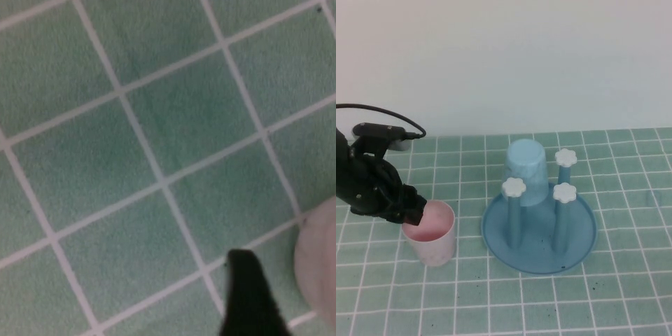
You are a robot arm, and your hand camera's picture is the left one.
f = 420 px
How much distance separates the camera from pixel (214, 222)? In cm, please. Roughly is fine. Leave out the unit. 19
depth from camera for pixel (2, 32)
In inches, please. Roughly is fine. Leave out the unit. 7
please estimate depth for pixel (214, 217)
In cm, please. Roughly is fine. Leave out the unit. 19
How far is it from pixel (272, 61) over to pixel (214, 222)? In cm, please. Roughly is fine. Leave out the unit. 8
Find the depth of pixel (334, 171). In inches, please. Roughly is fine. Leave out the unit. 8
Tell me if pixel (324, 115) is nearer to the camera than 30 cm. yes
